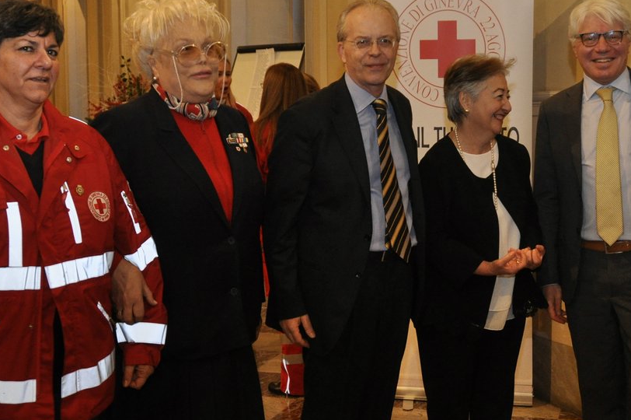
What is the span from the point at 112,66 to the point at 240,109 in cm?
1020

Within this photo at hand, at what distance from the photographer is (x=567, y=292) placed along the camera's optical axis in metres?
2.62

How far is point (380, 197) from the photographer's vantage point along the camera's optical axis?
2.54 m

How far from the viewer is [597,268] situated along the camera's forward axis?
2561 mm

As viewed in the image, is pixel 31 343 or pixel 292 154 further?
pixel 292 154

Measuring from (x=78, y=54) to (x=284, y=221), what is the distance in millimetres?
12921

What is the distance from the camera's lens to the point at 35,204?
6.45 ft

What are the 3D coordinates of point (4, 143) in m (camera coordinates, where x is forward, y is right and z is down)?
(1.99, -0.66, -0.14)

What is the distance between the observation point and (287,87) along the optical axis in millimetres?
4307

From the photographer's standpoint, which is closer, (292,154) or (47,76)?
(47,76)

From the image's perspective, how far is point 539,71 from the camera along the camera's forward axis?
4341 millimetres

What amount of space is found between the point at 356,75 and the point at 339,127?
172 mm

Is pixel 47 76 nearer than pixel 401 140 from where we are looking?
Yes

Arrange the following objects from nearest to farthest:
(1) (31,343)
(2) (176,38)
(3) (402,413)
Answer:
1. (1) (31,343)
2. (2) (176,38)
3. (3) (402,413)

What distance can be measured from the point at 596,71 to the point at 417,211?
2.23 feet

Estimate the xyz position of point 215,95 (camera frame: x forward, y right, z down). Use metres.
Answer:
(2.42, -0.26, -0.31)

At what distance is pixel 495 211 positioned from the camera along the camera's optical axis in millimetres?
2584

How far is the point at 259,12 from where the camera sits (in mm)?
8422

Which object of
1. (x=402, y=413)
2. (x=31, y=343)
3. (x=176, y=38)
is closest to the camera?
(x=31, y=343)

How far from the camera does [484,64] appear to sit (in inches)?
101

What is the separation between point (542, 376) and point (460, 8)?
1864mm

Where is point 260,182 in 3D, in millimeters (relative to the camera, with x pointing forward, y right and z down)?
(2456, -147, -75)

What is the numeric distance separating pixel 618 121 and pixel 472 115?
17.7 inches
